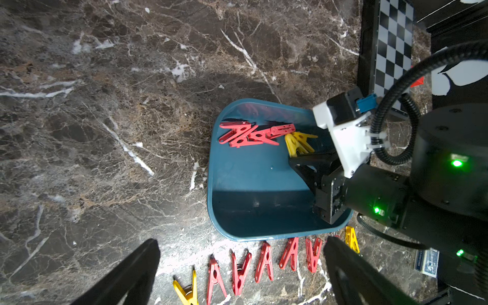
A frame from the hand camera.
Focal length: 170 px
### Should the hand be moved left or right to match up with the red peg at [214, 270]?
left

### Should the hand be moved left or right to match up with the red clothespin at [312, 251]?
right

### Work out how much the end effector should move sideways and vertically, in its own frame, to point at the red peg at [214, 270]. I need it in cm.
left by 3.7, down by 17.4

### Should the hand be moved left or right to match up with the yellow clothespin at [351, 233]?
right

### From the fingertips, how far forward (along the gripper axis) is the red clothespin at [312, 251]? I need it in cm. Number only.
13.7

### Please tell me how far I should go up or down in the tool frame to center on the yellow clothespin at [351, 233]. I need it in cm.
down by 21.5

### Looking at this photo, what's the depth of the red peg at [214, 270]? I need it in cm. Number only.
24.9

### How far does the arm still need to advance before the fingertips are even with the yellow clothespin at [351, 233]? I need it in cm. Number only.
17.5

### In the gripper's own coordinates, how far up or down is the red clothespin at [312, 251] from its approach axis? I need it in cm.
down by 21.1

